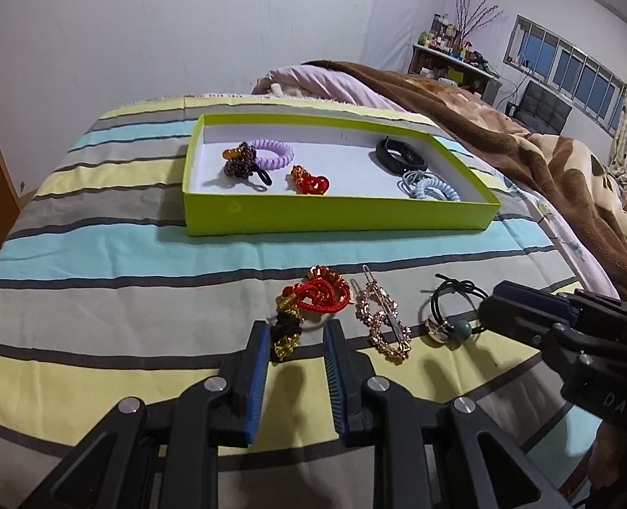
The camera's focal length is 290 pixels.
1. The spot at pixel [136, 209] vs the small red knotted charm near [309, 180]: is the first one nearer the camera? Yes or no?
Yes.
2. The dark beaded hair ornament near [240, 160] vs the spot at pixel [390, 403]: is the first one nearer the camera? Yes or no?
No.
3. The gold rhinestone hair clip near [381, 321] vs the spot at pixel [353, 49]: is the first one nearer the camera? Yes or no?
Yes.
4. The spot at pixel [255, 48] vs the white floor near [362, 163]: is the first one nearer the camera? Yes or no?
No.
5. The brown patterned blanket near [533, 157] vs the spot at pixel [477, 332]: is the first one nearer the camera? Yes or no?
No.
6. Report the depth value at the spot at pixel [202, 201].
I'd say 6.3in.
